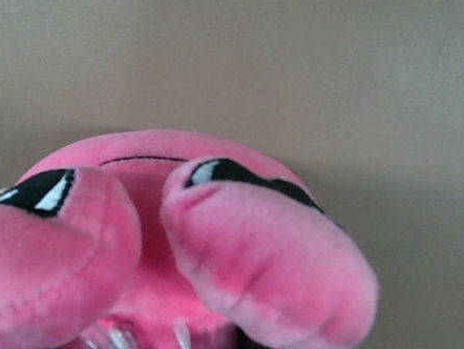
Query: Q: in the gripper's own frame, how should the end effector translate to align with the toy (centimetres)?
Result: left: 0 cm, up: 4 cm
